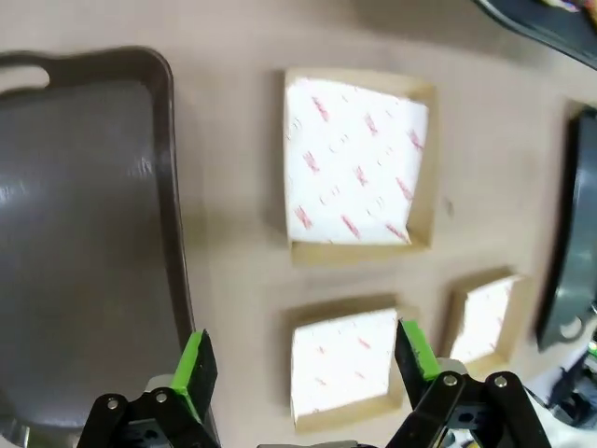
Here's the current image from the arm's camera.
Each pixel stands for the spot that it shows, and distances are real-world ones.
**The point at (301, 338) and the point at (52, 394): distance? Use a full sentence.**
The point at (52, 394) lies at a distance from the point at (301, 338) of about 27.3 centimeters.

**farther from camera: the point at (245, 85) or the point at (301, 338)? Use a full sentence.**
Between the point at (245, 85) and the point at (301, 338), the one lying at greater depth is the point at (301, 338).

**Judging by depth only, is the point at (390, 433) nearer to the viewer than the point at (363, 236)? (Y/N)**
N

**Tell me the distance from the viewpoint to the point at (51, 340). Use a full sentence.**
The range from the camera to the point at (51, 340) is 24.1 centimeters.

**Estimate the distance from the camera to the point at (82, 247). Use a full sentence.**
Looking through the camera, the point at (82, 247) is about 23.1 centimeters away.

**Work out how far the point at (52, 394) is from the camera's viewpoint. Use a full sentence.**
The camera is separated from the point at (52, 394) by 25.4 centimeters.

